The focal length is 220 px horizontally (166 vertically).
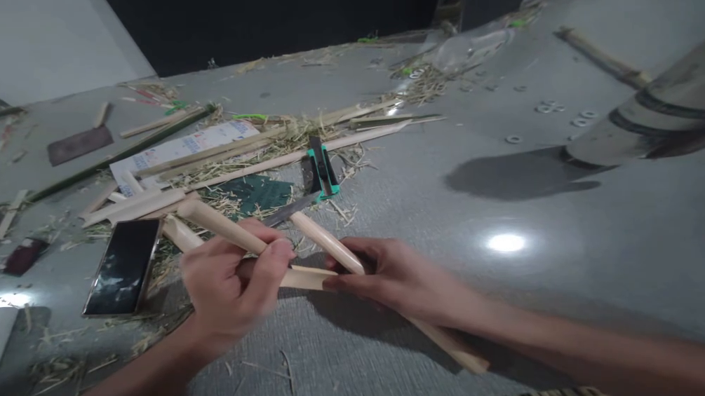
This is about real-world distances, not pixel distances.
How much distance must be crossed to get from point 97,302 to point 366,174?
42.7 centimetres

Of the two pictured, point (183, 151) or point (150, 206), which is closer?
point (150, 206)

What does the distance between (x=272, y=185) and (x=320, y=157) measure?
0.312 feet

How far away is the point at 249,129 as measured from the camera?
41.1 centimetres

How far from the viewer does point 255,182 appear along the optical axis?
1.100ft

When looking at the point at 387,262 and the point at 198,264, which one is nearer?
the point at 198,264

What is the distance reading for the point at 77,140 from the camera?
374 mm

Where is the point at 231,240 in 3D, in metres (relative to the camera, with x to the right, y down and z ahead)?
(-0.065, 0.031, 0.107)

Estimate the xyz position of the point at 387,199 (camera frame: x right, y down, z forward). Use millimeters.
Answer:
(45, 5, 337)

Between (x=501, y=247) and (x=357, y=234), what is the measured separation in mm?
163

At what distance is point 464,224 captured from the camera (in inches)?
12.65

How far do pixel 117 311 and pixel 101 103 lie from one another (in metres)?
0.657

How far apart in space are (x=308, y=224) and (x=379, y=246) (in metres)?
0.075

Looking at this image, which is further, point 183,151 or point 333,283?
point 183,151

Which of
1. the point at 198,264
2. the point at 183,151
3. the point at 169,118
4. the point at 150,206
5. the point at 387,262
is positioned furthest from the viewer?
the point at 169,118

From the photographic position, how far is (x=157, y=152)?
0.351 m

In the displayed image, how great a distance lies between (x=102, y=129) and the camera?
1.321ft

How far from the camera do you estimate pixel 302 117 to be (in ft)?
1.427

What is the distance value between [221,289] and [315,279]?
0.363ft

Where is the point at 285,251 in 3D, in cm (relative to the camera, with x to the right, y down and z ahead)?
(-4.3, 4.6, 13.4)

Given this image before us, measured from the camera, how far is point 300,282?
0.197 metres

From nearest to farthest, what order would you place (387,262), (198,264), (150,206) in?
(198,264) → (387,262) → (150,206)

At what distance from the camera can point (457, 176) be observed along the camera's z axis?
37.5cm
